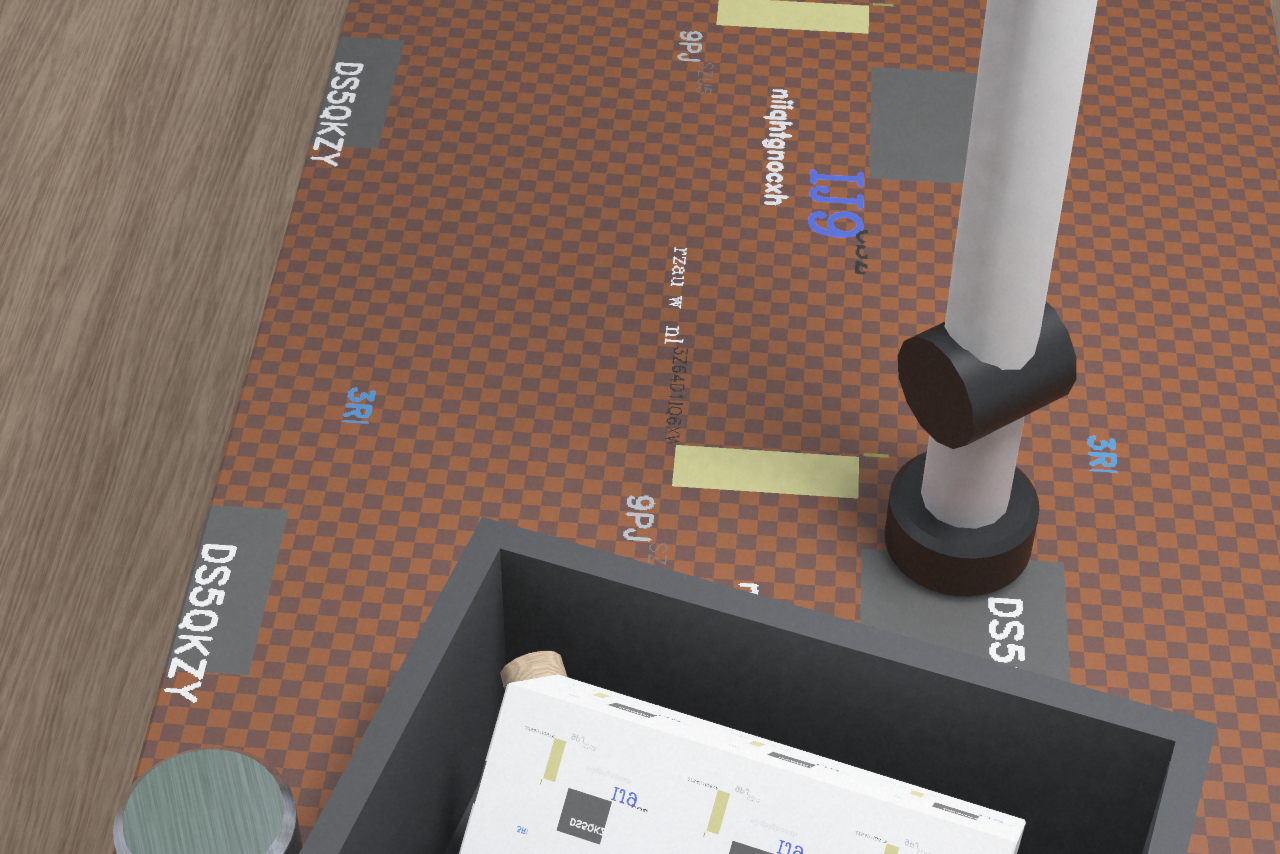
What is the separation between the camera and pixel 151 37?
2.63 meters

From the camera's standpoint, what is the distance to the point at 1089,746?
89.4 cm

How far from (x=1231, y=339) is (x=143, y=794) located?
2.035 feet

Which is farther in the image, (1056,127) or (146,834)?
(1056,127)

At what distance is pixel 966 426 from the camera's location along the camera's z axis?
0.99 meters

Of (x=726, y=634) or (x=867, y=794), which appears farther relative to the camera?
(x=726, y=634)

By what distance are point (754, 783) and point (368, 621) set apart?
0.30 meters

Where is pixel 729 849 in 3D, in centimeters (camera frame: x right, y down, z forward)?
(3.1, 14.7, 80.8)

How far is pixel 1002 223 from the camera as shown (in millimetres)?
927

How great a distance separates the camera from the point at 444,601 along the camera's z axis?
3.009ft

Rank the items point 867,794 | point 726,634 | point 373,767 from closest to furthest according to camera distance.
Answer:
point 867,794 → point 373,767 → point 726,634

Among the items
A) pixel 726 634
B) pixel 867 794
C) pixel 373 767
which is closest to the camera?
pixel 867 794

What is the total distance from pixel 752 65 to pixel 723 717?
1.659 ft

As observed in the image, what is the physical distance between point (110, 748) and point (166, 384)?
0.43 meters

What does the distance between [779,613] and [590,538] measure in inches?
7.90

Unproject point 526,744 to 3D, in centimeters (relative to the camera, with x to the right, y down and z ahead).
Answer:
(-4.0, 11.3, 82.6)

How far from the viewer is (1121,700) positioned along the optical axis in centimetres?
88.7

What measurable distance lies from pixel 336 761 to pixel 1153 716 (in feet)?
1.15

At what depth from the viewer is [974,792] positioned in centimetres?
94.0

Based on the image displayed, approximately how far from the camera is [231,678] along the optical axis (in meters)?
1.04

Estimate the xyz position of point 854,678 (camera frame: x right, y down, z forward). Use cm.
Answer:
(8.4, 9.9, 91.5)

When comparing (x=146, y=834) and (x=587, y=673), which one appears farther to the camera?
(x=587, y=673)

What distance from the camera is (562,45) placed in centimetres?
135.8
